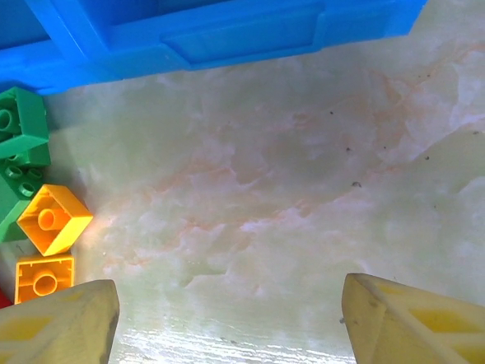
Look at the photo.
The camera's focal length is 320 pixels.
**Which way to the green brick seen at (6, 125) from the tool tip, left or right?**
Left

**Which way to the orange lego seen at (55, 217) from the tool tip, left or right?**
Left

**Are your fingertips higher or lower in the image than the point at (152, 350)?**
Higher

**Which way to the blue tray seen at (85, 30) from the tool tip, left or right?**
Left

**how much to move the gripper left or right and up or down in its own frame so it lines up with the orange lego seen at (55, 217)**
4.2 in left / 1.5 in down

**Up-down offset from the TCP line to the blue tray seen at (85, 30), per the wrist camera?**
2.7 in up

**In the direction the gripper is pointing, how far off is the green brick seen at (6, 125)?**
4.7 in

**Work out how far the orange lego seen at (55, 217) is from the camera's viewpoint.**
7.8 in

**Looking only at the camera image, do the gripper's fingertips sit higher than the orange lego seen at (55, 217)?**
No

